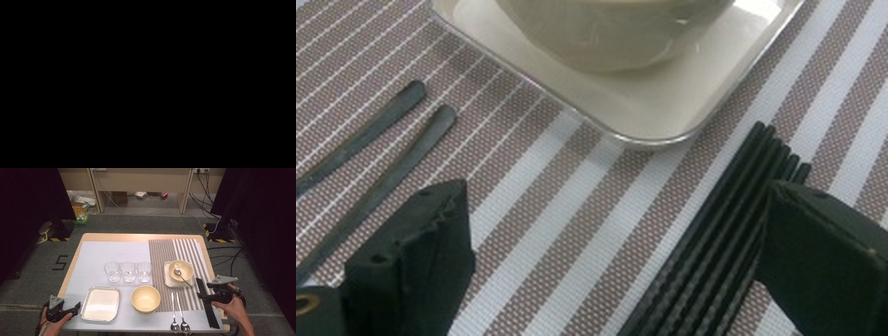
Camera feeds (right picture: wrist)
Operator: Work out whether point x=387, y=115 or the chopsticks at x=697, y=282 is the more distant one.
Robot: point x=387, y=115
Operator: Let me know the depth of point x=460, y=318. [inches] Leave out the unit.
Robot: 6.2
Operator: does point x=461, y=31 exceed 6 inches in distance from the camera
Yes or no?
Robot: yes
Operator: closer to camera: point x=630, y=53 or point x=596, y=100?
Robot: point x=630, y=53
